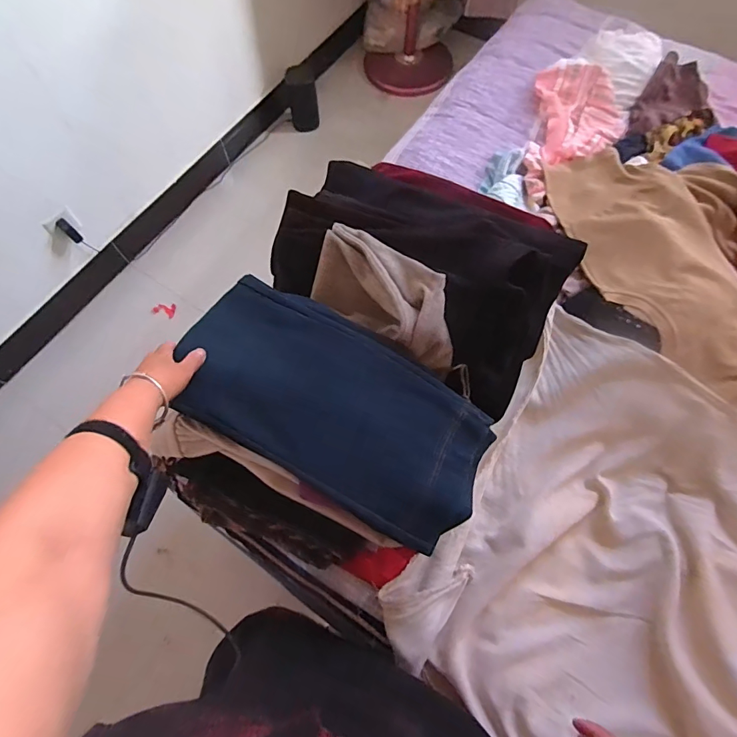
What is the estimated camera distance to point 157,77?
1577 mm

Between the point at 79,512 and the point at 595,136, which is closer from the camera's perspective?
the point at 79,512

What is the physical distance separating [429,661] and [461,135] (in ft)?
4.060

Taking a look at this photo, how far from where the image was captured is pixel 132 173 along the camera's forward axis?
1639 mm

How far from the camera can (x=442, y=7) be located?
6.982ft

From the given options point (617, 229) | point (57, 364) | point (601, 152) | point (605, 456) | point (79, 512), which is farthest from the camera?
point (57, 364)

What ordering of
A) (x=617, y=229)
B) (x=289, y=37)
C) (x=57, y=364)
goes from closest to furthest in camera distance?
(x=617, y=229)
(x=57, y=364)
(x=289, y=37)

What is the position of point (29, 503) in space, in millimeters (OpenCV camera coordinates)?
(-266, 106, 318)

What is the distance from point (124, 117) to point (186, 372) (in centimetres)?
147.6

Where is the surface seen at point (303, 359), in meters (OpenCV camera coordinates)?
(-0.096, -0.012, 0.610)

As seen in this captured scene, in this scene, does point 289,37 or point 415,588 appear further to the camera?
point 289,37

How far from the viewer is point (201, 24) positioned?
1.597m

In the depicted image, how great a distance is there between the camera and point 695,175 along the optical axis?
96.5 centimetres

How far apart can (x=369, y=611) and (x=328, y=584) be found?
0.086 metres

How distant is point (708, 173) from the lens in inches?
37.49

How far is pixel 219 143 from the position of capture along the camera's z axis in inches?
71.47

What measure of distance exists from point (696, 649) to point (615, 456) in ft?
1.084

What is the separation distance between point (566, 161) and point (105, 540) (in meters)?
1.245

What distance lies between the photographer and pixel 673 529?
2.580 feet

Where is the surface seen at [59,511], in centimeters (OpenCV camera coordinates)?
(-24.5, 11.4, 32.1)

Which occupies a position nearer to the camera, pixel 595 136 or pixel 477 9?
pixel 595 136

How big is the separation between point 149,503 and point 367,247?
1.713 ft

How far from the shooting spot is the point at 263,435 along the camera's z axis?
58.7 cm
